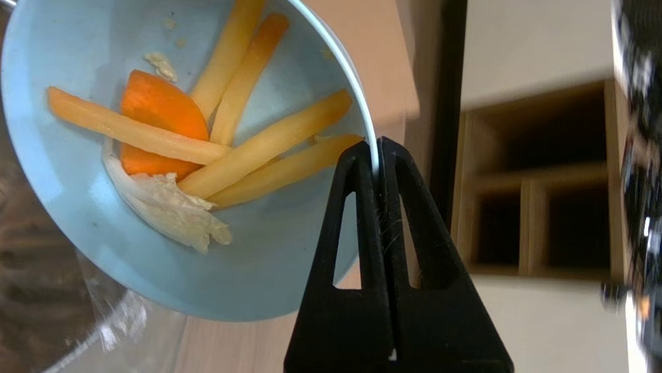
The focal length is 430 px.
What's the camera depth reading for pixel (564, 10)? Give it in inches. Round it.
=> 32 inches
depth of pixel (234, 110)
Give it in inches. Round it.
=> 6 inches
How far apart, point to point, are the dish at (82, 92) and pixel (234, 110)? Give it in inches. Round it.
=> 2 inches
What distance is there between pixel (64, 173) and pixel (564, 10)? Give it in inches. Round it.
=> 37 inches
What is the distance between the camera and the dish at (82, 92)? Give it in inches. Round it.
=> 6 inches
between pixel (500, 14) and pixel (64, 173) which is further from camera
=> pixel (500, 14)
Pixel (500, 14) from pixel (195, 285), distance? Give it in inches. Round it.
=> 39 inches
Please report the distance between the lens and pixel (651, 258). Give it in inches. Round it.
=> 26 inches
